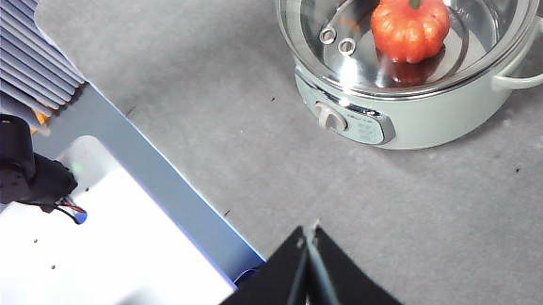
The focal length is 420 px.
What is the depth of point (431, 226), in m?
0.450
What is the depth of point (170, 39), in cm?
63.6
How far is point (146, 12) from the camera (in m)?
0.667
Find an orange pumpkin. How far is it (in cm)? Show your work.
Location: (410, 20)
Opposite edges: (373, 33), (449, 19)
Span in the image = √((449 − 373)² + (33 − 19)²) = 77 px
True span ≈ 7.5 cm
Depth = focal length × true span / span in the image = 420 × 7.5 / 77 = 40.9 cm
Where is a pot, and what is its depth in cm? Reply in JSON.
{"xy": [383, 104], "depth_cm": 37.3}
